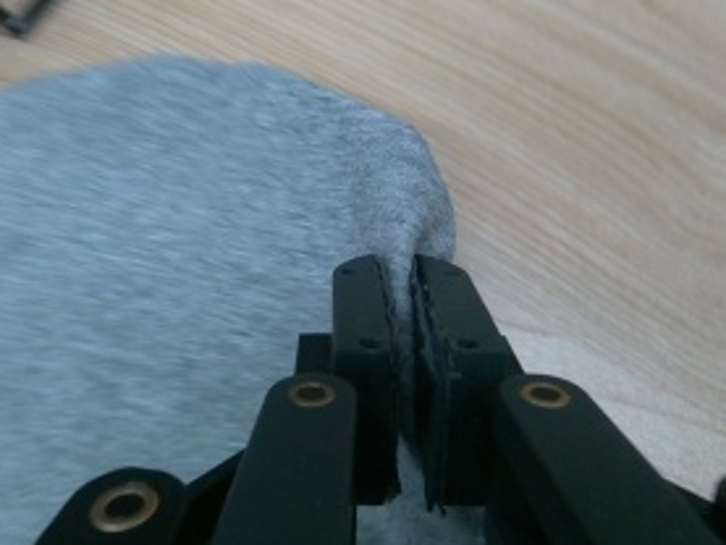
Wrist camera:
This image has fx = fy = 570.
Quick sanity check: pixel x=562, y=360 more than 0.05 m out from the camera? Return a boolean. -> true
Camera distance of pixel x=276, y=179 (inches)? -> Roughly 4.5 in from the viewpoint.
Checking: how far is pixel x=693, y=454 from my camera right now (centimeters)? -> 11.1 cm or so.
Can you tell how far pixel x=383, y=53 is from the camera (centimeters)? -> Somewhere near 14.6 cm.
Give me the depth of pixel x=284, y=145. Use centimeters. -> Depth: 11.7 cm.
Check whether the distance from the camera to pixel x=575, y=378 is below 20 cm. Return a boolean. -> true
